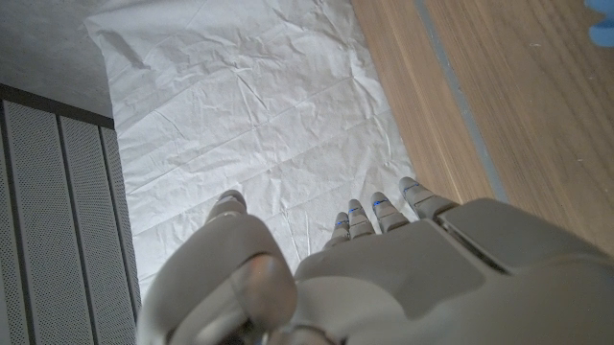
Pixel 340,166 sits five hundred forty-five millimetres from the camera.
From the viewpoint of this photo, pixel 115,197 is one thousand three hundred fifty-eight millimetres away.
Measured from the camera, pixel 450,197 is three hundred sixty-seven millimetres away.
